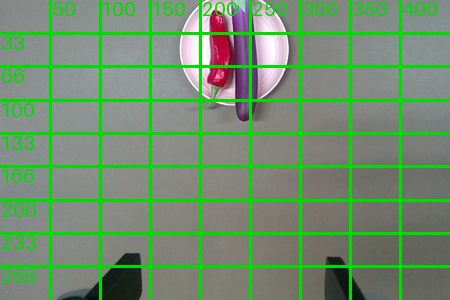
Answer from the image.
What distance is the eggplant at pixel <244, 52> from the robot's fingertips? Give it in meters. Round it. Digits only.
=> 0.44
